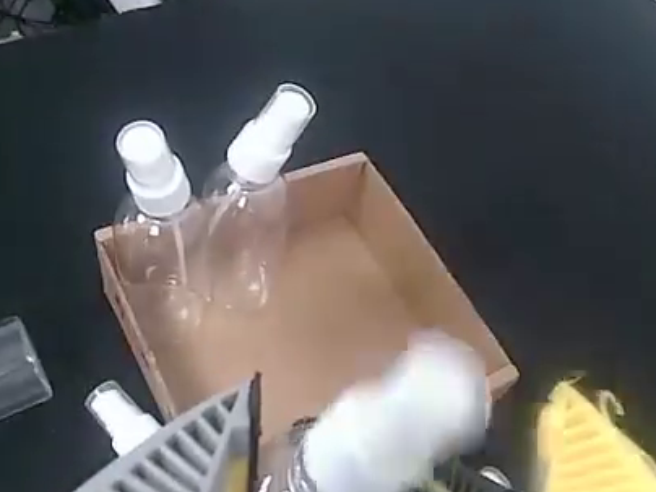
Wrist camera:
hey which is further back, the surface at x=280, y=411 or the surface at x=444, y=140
surface at x=444, y=140
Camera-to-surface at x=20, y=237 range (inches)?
16.8
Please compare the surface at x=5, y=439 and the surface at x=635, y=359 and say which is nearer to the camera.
surface at x=5, y=439
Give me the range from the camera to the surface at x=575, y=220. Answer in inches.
19.7
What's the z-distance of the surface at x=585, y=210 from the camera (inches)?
20.0
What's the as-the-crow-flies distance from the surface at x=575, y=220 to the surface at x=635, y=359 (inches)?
4.1
